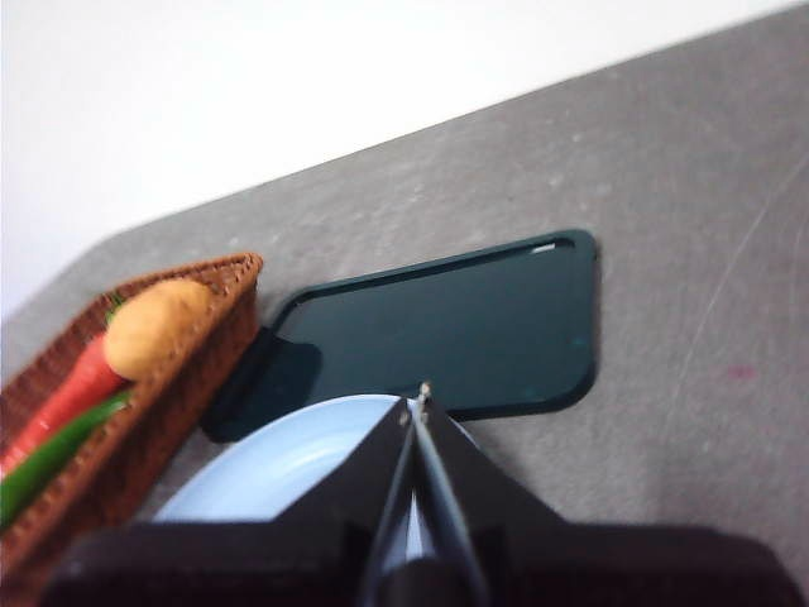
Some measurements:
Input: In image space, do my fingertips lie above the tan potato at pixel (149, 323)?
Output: No.
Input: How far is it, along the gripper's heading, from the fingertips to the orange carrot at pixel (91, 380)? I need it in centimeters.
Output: 28.0cm along the approach axis.
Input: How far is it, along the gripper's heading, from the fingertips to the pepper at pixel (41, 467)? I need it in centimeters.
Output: 20.0cm along the approach axis.
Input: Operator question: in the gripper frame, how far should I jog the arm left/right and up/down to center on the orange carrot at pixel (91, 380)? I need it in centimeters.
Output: It's 24.5cm to the left and 14.1cm down in the gripper's frame.
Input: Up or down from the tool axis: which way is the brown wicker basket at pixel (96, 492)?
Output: Move down.
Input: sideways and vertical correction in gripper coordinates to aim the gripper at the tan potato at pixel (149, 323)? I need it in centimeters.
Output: To center the tan potato at pixel (149, 323) on the tool axis, the gripper moves 19.2cm to the left and 9.3cm down.
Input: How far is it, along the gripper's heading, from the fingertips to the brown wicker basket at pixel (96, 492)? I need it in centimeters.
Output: 15.4cm along the approach axis.
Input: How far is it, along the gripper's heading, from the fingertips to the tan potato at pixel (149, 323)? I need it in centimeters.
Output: 27.8cm along the approach axis.
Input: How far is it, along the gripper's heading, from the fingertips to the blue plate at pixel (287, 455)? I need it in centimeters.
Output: 16.9cm along the approach axis.
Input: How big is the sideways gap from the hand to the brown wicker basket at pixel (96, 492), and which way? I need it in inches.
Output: 7.0in to the left.
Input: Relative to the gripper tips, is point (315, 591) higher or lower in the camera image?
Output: In the camera image, point (315, 591) appears lower than the gripper tips.
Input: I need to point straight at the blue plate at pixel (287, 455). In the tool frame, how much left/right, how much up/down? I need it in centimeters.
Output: In the end effector's frame, pointing the fingers straight at the blue plate at pixel (287, 455) calls for a shift of 7.3cm to the left and 12.9cm down.
